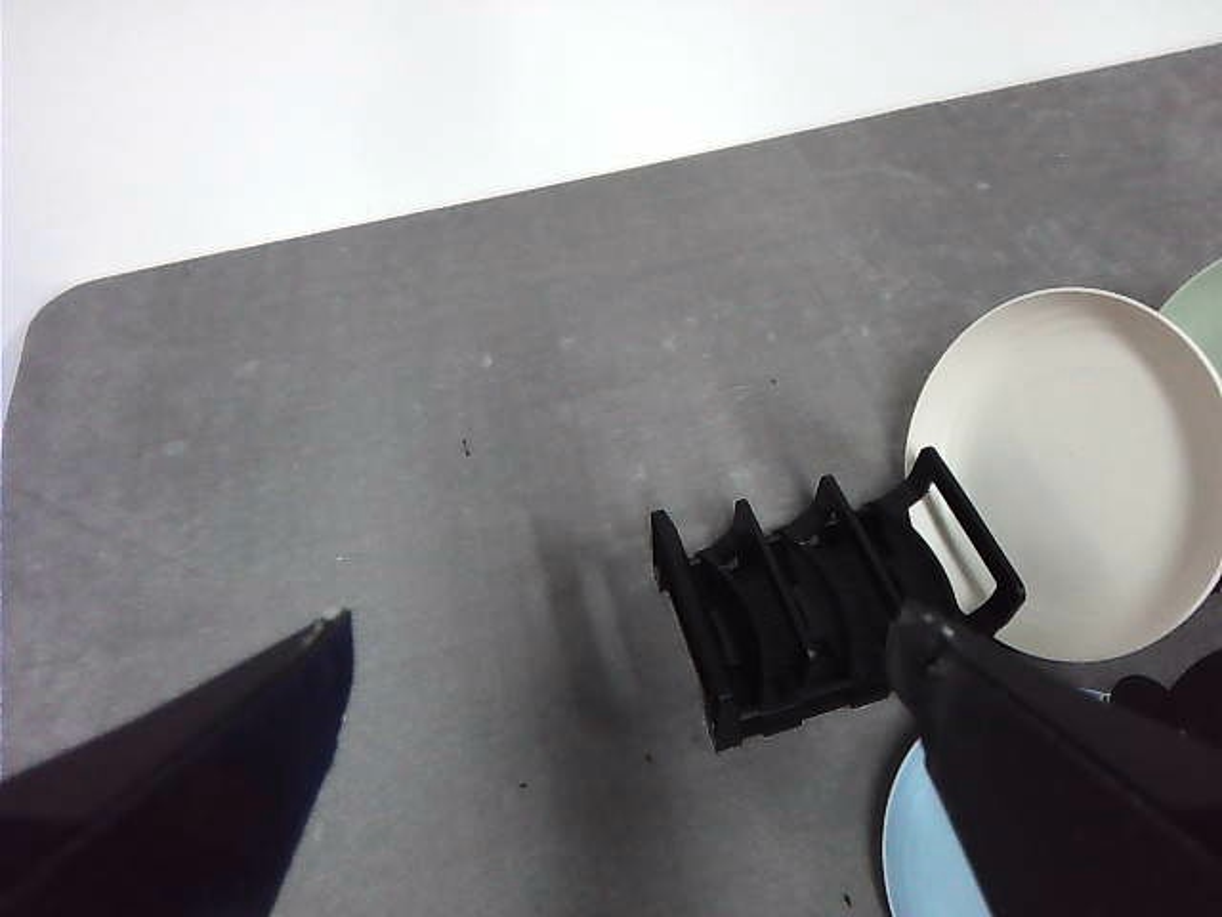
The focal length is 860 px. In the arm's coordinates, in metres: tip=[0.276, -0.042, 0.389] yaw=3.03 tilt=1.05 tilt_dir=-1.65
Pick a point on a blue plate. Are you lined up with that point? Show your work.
Blue plate: pixel (917, 849)
Where the gripper would land if it went straight down: below the picture
Gap right in the picture ≈ 0.126 m
Gap up in the picture ≈ 0.070 m
Picture right, in the arm's axes = (cos(yaw), sin(yaw)) = (cos(3.03), sin(3.03)) = (-0.994, 0.111)
Picture up, in the arm's axes = (-sin(yaw), cos(yaw)) = (-0.111, -0.994)
Move = gap right · picture right + gap up · picture up = 0.126 · (-0.994, 0.111) + 0.070 · (-0.111, -0.994) = (-0.133, -0.056) m
Goal = tip + move = (0.276, -0.042) + (-0.133, -0.056) = (0.143, -0.098) m
Distance to move = √((-0.133)² + (-0.056)²) = 0.144 m
Lined up (within 0.02 m)? 0.144 ≥ 0.02, so no
